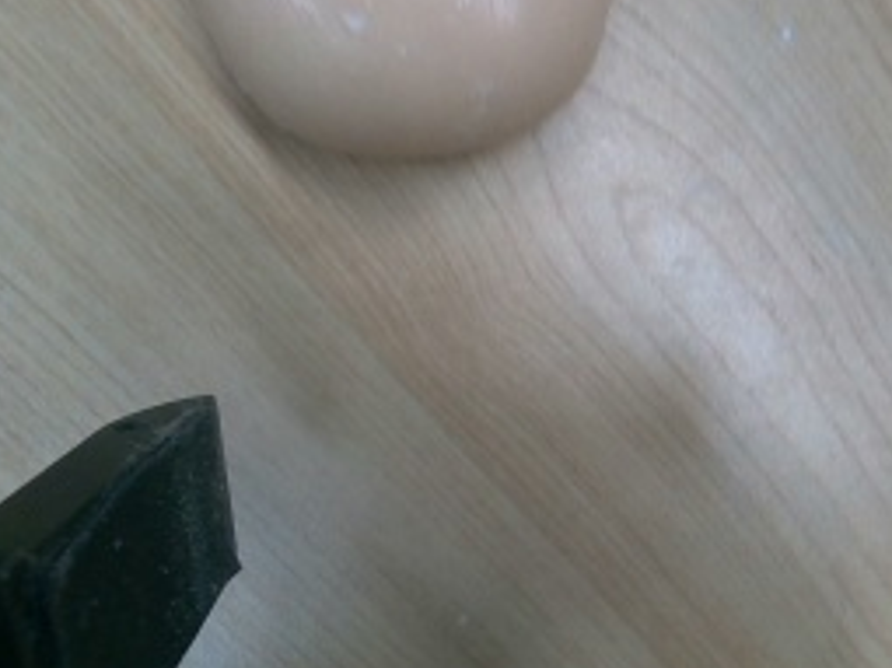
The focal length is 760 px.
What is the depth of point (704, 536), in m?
0.13
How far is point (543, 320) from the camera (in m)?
0.12
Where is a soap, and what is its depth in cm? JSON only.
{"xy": [404, 54], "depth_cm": 9.1}
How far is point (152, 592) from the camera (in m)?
0.07
